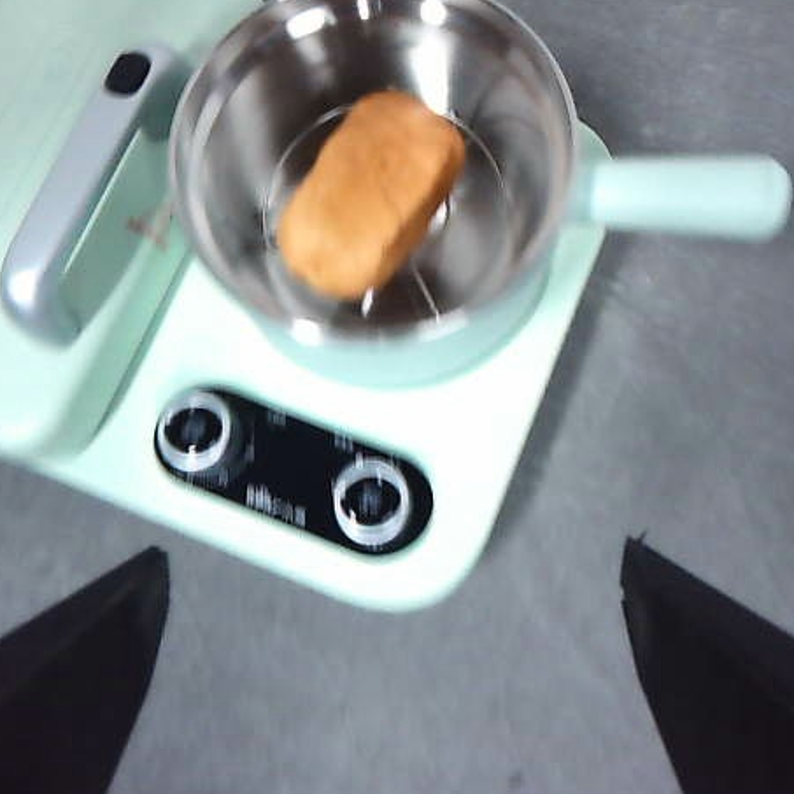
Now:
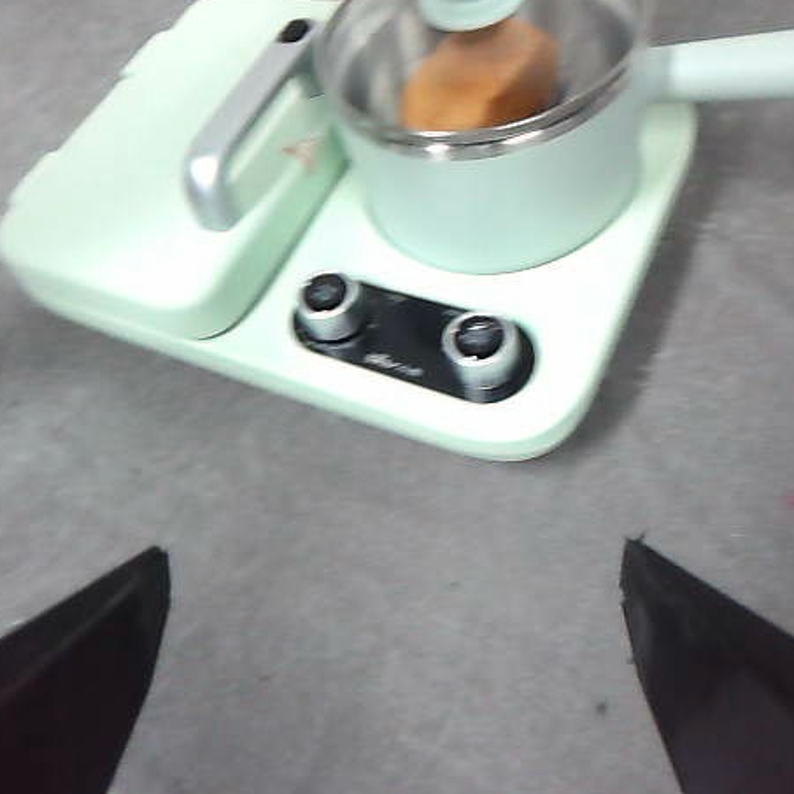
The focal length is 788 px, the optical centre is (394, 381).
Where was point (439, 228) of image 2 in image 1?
[323, 364]
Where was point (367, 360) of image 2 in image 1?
[244, 496]
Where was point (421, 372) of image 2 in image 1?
[307, 514]
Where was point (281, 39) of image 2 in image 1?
[111, 86]
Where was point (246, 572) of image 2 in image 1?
hidden
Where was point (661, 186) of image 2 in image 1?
[571, 284]
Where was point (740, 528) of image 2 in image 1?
[621, 652]
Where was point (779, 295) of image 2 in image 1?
[680, 381]
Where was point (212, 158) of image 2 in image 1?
[36, 270]
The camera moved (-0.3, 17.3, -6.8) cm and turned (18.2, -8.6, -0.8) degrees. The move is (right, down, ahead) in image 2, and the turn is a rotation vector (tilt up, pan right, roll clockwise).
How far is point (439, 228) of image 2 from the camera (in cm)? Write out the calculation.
In image 1: (323, 364)
Lens distortion: small
With the camera's turn undone = (323, 364) rotated by (-18.2, 8.6, 0.8) degrees = (440, 621)
Parallax in y = 621 − 228 = 393 px
Pixels from centre = 621 − 381 = 240 px
Depth = (focal length × move down − pixels from centre × move ahead) ÷ parallax = (788 × 17.3 − 240 × (-6.8)) ÷ 393 = (13632.4 − (-1632)) ÷ 393 = 15264.4 ÷ 393 = 38.8 cm
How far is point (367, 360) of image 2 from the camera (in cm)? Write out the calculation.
In image 1: (244, 496)
Lens distortion: small
With the camera's turn undone = (244, 496) rotated by (-18.2, 8.6, 0.8) degrees = (352, 768)
Parallax in y = 768 − 360 = 408 px
Pixels from centre = 768 − 381 = 387 px
Depth = (focal length × move down − pixels from centre × move ahead) ÷ parallax = (788 × 17.3 − 387 × (-6.8)) ÷ 408 = (13632.4 − (-2631.6)) ÷ 408 = 16264 ÷ 408 = 39.9 cm
